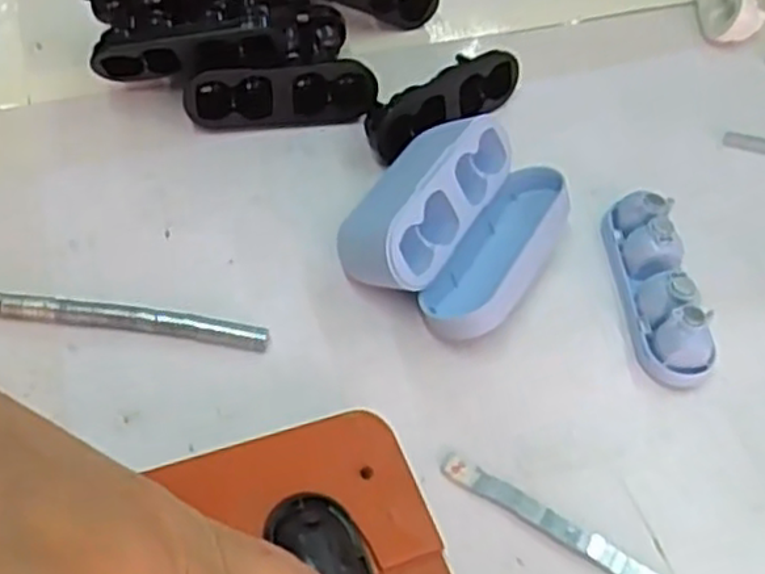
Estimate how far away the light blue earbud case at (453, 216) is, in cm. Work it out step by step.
Edges: (490, 116), (356, 283)
Physical size: about 6.2 cm
Apparent size = sqrt((490 - 356)^2 + (283 - 116)^2) = 214 px
Focal length: about 850 px
Depth = focal length * physical size / apparent size = 850 * 6.2 / 214 = 24.6 cm
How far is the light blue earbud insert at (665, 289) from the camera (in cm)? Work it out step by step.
Edges: (634, 192), (687, 389)
Physical size: about 5.9 cm
Apparent size = sqrt((687 - 634)^2 + (389 - 192)^2) = 204 px
Depth = focal length * physical size / apparent size = 850 * 5.9 / 204 = 24.6 cm
